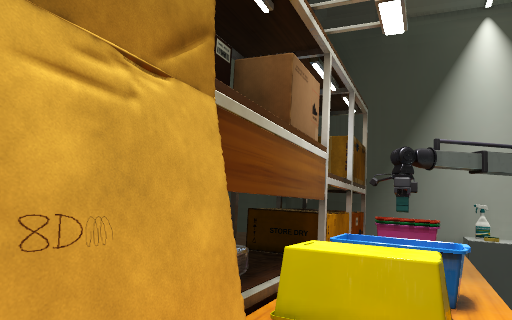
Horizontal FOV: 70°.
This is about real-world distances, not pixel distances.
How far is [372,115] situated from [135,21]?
3.38 m

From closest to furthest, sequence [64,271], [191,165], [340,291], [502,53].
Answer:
[64,271]
[191,165]
[340,291]
[502,53]

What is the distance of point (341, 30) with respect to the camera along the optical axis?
1299 millimetres

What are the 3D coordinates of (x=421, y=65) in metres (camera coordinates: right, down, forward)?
(1.537, -0.877, 3.401)

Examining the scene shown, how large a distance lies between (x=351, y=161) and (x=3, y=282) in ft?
5.58

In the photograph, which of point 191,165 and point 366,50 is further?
point 366,50

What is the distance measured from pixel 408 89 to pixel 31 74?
3.58 metres

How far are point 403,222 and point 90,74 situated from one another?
74.40 inches

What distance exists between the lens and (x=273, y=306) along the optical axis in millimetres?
778

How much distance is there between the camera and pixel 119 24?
37.9cm

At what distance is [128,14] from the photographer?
1.285 ft

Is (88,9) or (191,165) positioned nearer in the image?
(88,9)

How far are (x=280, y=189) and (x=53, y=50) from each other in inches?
27.14

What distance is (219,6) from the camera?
1.15 meters

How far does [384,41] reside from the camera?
11.715 feet

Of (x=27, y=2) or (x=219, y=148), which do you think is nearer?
(x=27, y=2)

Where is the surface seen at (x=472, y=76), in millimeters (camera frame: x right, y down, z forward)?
(1899, -732, 3212)

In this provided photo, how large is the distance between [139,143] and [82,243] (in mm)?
120

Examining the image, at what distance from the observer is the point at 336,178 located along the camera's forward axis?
1.49 m

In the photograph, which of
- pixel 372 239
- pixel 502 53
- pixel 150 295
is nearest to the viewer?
pixel 150 295

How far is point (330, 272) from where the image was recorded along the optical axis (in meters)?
0.67

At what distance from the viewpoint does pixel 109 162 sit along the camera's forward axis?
1.077 feet

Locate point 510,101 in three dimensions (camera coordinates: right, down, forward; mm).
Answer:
(2133, -490, 3070)
